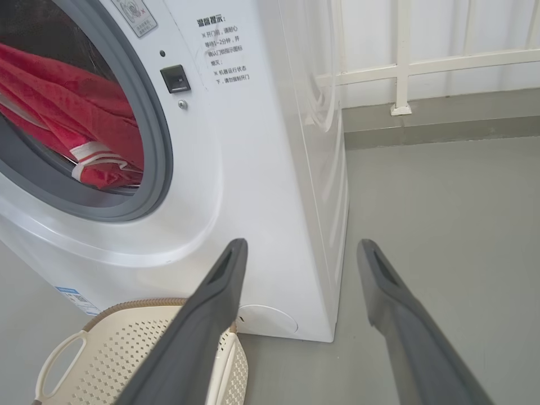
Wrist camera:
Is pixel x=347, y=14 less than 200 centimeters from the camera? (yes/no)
yes
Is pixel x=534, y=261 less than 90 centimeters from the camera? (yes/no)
yes
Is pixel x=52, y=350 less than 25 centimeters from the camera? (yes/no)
no
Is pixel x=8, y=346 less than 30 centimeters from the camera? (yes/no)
no
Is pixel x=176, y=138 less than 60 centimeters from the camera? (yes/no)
yes
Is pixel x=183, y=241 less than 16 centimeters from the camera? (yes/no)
no
